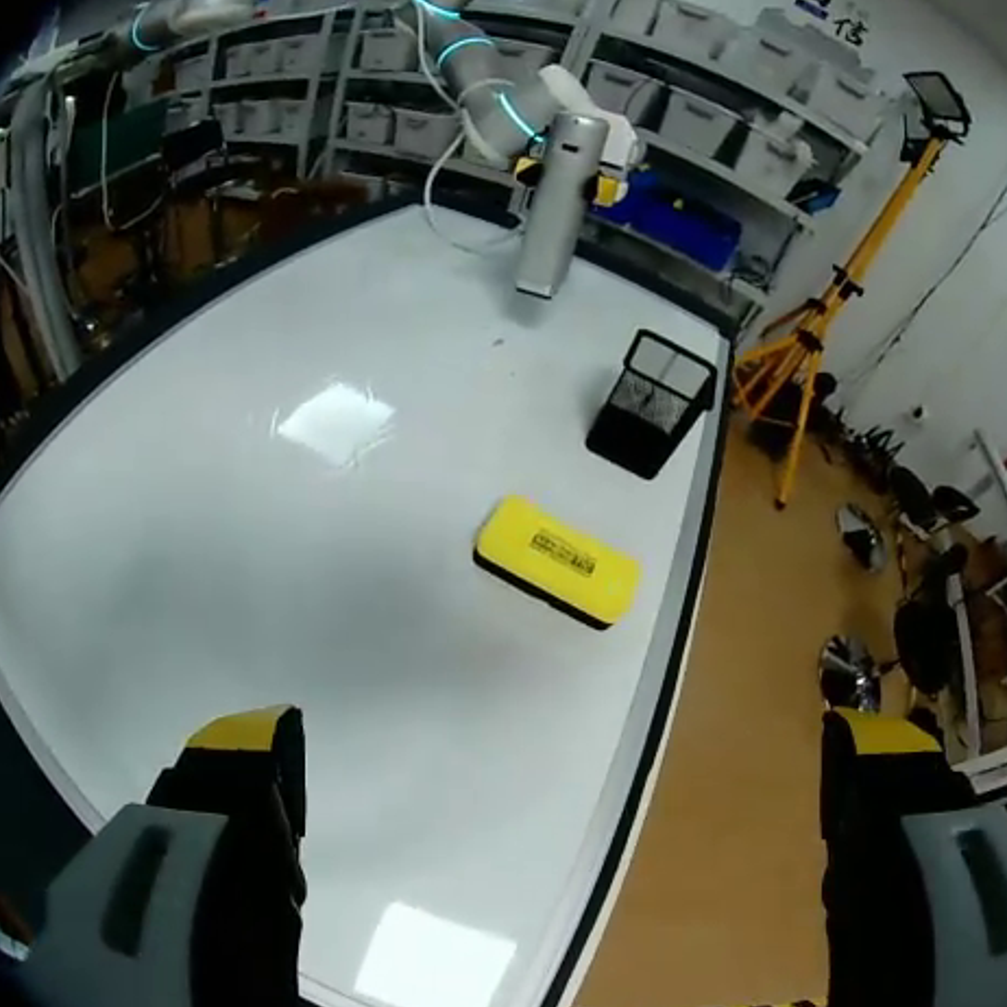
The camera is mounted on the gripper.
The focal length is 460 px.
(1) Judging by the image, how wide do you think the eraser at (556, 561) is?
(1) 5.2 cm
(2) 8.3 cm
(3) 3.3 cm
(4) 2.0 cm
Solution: 1
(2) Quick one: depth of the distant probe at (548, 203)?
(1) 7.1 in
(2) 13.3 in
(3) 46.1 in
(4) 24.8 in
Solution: 2
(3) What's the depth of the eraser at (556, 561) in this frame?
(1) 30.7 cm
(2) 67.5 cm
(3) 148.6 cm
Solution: 1
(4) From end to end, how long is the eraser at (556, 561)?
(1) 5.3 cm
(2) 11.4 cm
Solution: 2
